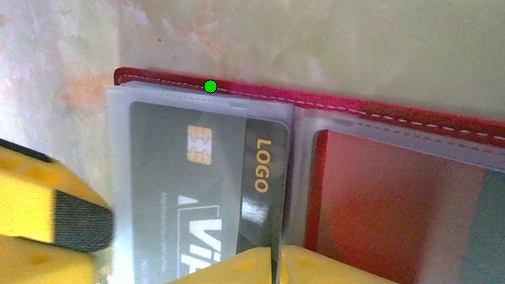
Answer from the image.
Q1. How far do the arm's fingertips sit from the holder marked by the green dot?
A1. 5.9 cm

